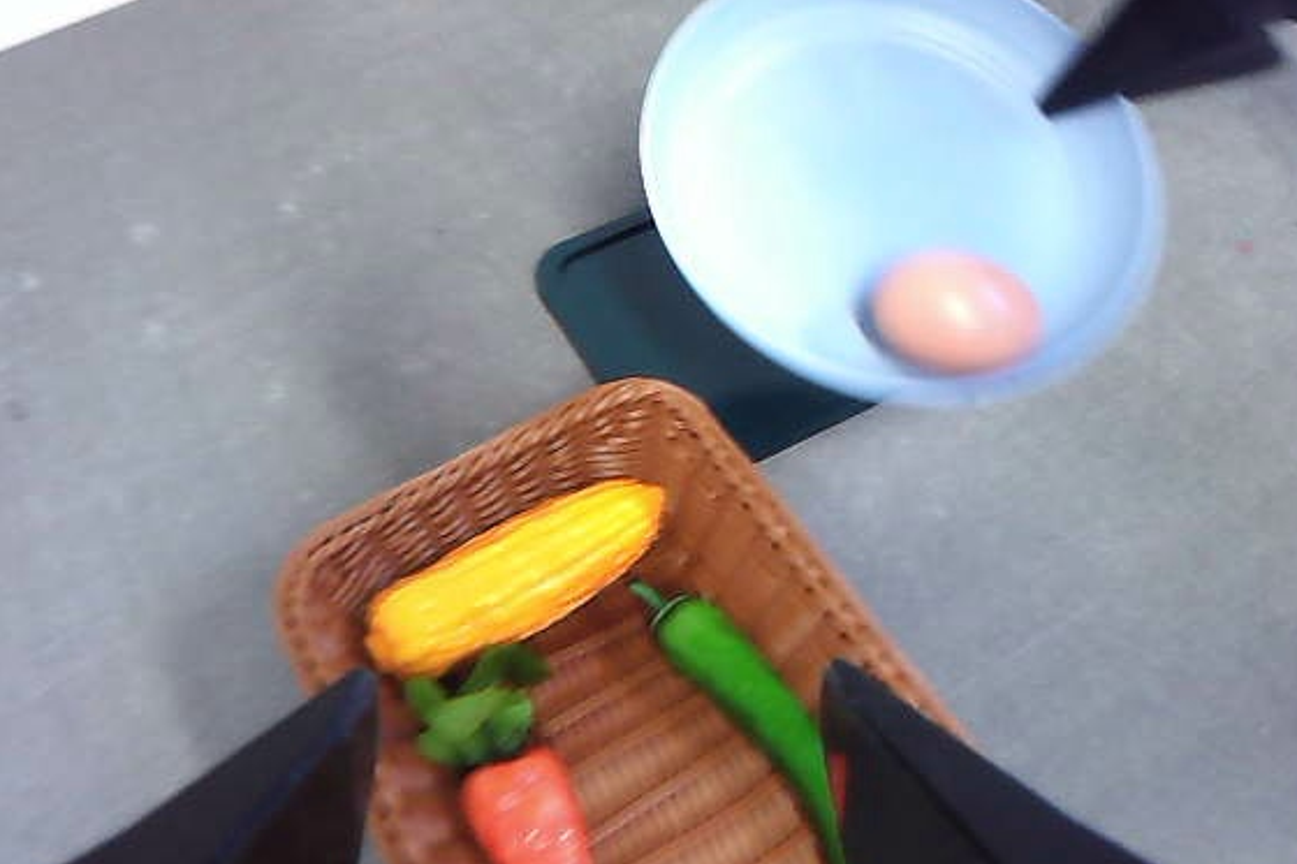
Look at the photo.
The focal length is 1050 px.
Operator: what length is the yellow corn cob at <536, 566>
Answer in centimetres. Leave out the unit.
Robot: 13.8
